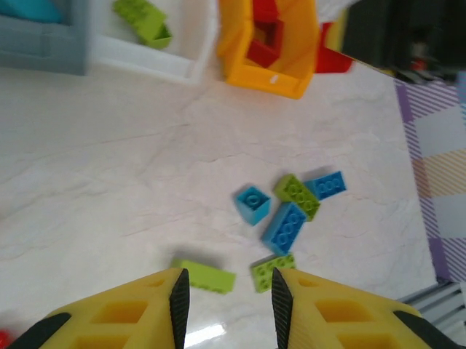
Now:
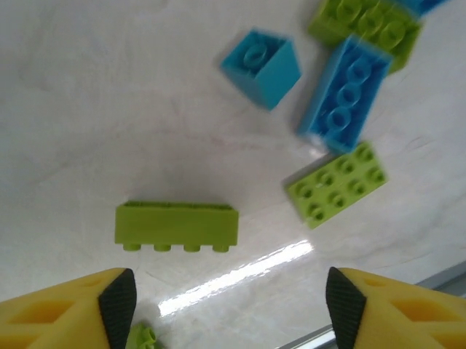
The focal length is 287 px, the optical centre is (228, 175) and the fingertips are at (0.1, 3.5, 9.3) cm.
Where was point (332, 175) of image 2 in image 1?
[274, 266]
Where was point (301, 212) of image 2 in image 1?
[256, 283]
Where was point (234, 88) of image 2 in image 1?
[237, 210]
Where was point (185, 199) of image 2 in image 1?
[203, 262]
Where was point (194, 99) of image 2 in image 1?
[217, 211]
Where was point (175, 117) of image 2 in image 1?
[206, 217]
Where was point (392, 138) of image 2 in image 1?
[301, 253]
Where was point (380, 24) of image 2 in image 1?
[304, 199]
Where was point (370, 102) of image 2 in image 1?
[296, 233]
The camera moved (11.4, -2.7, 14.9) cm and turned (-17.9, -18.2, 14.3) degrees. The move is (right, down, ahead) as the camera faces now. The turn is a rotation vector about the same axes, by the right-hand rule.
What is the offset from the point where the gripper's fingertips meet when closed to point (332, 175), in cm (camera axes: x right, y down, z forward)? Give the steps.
Same point in image 1: (274, 266)
Lens distortion: small
Corrected for the turn = (274, 266) rotated by (17.9, 18.2, -14.3) degrees = (384, 152)
Disparity in x = 384 - 332 = 52 px
Pixels from centre = 384 - 228 = 156 px
Depth = (focal length · move right - pixels from centre · move ahead) / disparity = (287 · 11.4 - 156 · 14.9) / 52 = (3271.8 - 2324.4) / 52 = 947.4 / 52 = 18.2 cm
Right of the camera = (x - centre x) · depth / focal length = (332 - 228) · 18.2 / 287 = 6.6 cm
Down from the camera = (y - centre y) · depth / focal length = (175 - 175) · 18.2 / 287 = 0.0 cm
Offset = (right, down, depth) - fingertips = (6.6, 0.0, 18.2) - (0.1, 3.5, 9.3) = (6.5, -3.5, 8.9) cm
If I closed now, would that point be between the fingertips? no
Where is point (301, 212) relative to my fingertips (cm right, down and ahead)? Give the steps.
Same point in image 1: (256, 283)
Lens distortion: small
Corrected for the turn = (256, 283) rotated by (17.9, 18.2, -14.3) degrees = (366, 172)
Disparity in x = 366 - 301 = 65 px
Pixels from centre = 366 - 228 = 138 px
Depth = (focal length · move right - pixels from centre · move ahead) / disparity = (287 · 11.4 - 138 · 14.9) / 65 = (3271.8 - 2056.2) / 65 = 1215.6 / 65 = 18.7 cm
Right of the camera = (x - centre x) · depth / focal length = (301 - 228) · 18.7 / 287 = 4.8 cm
Down from the camera = (y - centre y) · depth / focal length = (212 - 175) · 18.7 / 287 = 2.4 cm
Offset = (right, down, depth) - fingertips = (4.8, 2.4, 18.7) - (0.1, 3.5, 9.3) = (4.7, -1.1, 9.4) cm
If I closed now, would that point be between the fingertips? no
